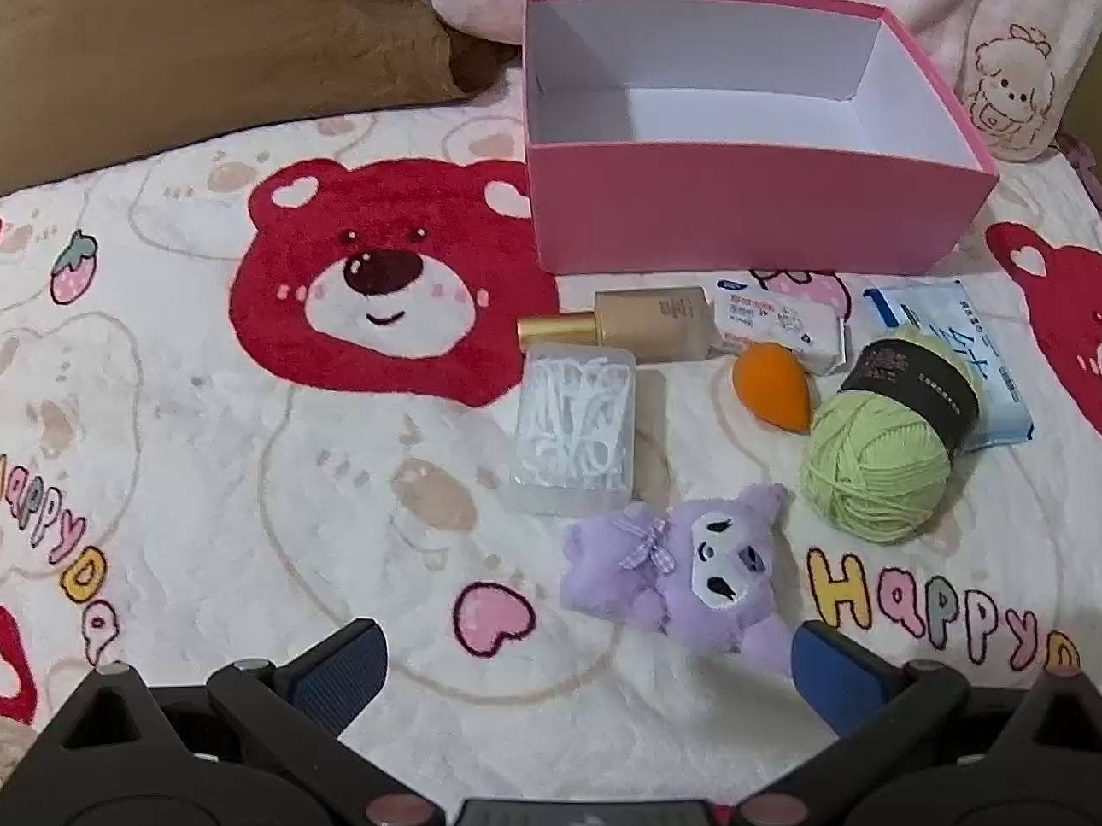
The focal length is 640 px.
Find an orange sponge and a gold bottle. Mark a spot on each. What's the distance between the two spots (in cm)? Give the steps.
Orange sponge: pixel (774, 385), depth ≈ 33.0 cm
Gold bottle: pixel (645, 321), depth ≈ 34.6 cm
Difference across the image ≈ 7.7 cm
Depth difference = 34.6 - 33.0 = 1.6 cm
Straight-line distance = sqrt(difference across the image^2 + depth difference^2) = sqrt(7.7^2 + 1.6^2) = 7.9 cm
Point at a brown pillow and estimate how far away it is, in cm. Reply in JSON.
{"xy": [191, 52], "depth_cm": 38.2}
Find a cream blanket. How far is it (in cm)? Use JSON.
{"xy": [234, 464], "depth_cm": 32.8}
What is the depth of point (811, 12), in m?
0.370
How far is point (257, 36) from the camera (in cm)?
38.3
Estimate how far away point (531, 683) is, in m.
0.283
